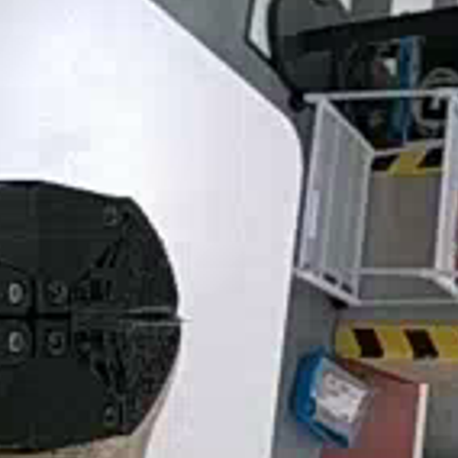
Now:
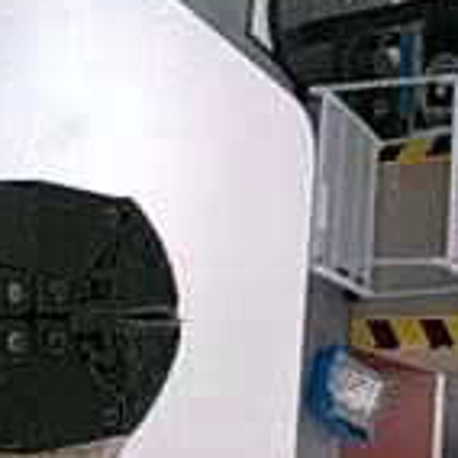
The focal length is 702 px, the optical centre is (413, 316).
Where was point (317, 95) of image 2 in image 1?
[313, 103]
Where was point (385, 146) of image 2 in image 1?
[378, 156]
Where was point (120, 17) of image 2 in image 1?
[118, 37]
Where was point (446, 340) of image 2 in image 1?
[430, 350]
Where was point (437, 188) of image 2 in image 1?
[427, 200]
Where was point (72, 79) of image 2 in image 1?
[68, 95]
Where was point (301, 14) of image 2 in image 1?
[300, 22]
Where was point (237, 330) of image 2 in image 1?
[217, 341]
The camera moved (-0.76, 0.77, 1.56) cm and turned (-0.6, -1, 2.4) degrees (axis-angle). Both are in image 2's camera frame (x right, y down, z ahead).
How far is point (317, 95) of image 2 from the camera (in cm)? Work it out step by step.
In image 1: (313, 103)
Lens distortion: small
Corrected for the turn = (313, 103) rotated by (0.6, 1, -2.4) degrees = (316, 100)
Parallax in y = 100 - 95 = 5 px, too small to triangulate
Estimated depth: about 204.7 cm
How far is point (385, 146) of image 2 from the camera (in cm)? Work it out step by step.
In image 1: (378, 156)
Lens distortion: small
Corrected for the turn = (378, 156) rotated by (0.6, 1, -2.4) degrees = (383, 150)
Parallax in y = 150 - 146 = 4 px, too small to triangulate
Estimated depth: about 239.4 cm
